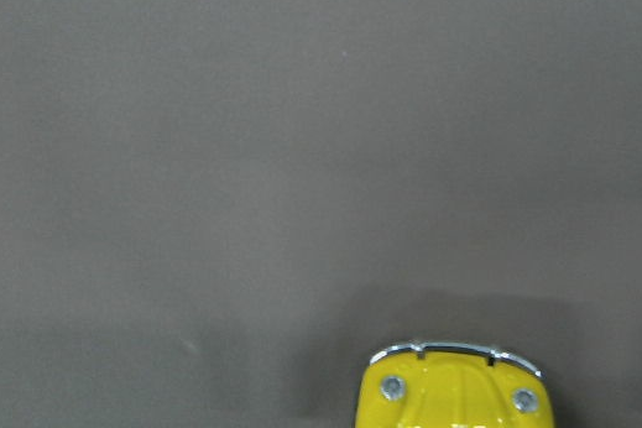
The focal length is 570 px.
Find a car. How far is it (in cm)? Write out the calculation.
Location: (453, 395)
Endpoints: (360, 384), (544, 384)
Size in the image = 544 - 360 = 184 px
Real size ~ 4.8 cm
Distance = focal length * real size / size in the image = 570 * 4.8 / 184 = 14.9 cm
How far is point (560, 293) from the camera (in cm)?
16.3
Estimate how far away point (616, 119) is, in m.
0.159
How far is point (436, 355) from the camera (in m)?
0.156
